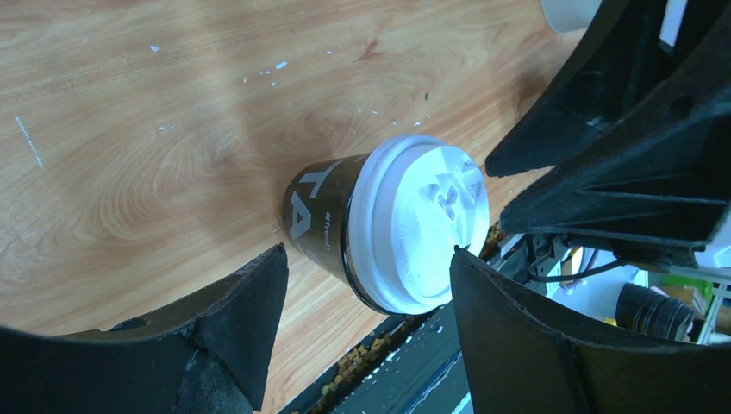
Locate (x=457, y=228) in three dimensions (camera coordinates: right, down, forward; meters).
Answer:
(0.044, 0.009, 0.193)

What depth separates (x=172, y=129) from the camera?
198 mm

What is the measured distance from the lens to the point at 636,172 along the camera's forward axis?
0.146 m

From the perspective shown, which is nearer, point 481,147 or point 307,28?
point 307,28

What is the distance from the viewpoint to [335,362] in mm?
307

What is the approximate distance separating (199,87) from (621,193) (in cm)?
21.3

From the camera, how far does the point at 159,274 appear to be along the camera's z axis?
0.202 m

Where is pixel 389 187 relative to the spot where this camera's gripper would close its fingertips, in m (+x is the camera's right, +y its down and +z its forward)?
(0.009, -0.027, 0.010)

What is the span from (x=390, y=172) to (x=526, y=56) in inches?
13.11

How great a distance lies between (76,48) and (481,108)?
315 mm

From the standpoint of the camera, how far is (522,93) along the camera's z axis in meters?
0.412

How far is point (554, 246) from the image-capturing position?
0.478 meters

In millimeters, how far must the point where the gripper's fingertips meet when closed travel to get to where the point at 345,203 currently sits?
31

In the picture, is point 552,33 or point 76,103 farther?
point 552,33

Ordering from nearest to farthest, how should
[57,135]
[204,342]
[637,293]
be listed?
[204,342] < [57,135] < [637,293]

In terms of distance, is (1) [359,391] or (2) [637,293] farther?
(2) [637,293]

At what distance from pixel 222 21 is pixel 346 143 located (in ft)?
0.351

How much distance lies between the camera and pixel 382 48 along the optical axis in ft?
0.924

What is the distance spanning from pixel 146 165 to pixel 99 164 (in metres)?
0.020

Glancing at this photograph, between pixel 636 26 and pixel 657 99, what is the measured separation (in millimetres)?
46

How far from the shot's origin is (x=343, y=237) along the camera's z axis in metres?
0.165

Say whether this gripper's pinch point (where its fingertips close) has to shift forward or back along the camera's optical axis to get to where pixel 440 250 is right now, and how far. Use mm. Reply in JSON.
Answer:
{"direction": "forward", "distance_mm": 33}

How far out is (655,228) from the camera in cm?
15.7

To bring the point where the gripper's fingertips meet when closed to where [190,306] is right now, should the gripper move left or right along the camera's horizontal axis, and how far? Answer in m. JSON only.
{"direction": "left", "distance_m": 0.041}

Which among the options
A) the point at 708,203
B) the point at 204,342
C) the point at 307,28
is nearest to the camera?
the point at 204,342

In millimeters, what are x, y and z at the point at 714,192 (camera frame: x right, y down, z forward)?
(127, -7, 137)

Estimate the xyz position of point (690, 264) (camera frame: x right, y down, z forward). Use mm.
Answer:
(336, 57, 389)
